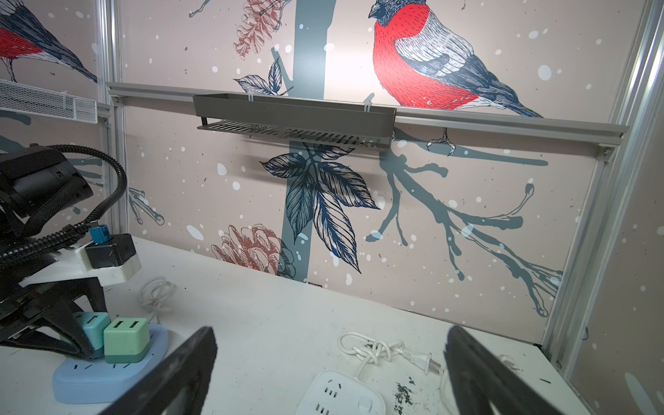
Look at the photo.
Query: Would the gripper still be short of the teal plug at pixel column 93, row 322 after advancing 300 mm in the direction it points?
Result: No
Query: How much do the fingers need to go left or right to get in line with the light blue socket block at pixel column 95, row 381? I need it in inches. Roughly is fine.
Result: Left by 11 in
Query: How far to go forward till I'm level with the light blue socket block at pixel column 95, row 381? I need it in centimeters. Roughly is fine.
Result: 10 cm
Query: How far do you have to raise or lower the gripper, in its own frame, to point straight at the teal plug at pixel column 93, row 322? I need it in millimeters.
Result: Down by 163 mm
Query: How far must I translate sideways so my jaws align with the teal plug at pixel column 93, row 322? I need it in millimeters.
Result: Left by 290 mm
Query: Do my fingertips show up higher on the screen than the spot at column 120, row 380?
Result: Yes
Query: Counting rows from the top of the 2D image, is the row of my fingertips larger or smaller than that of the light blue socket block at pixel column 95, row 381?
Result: Smaller
